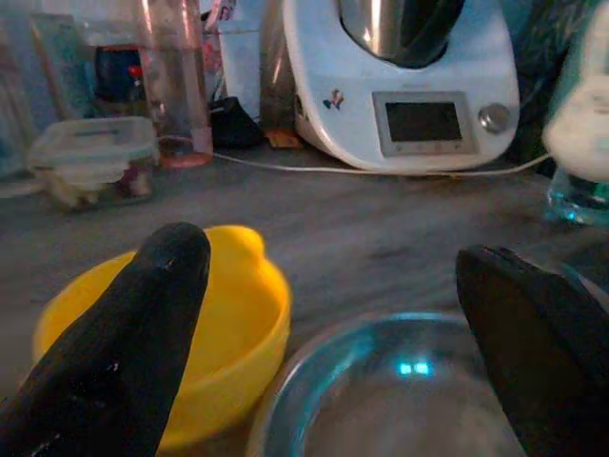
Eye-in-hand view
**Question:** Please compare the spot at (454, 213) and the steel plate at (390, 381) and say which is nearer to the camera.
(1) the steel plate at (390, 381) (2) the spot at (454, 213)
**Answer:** 1

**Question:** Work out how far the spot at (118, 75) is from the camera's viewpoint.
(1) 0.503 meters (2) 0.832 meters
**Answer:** 1

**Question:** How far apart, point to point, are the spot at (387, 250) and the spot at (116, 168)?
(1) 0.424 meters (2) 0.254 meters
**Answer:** 2

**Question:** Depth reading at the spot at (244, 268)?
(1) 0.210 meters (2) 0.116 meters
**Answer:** 1

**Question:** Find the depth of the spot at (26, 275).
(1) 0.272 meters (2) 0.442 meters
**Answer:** 1

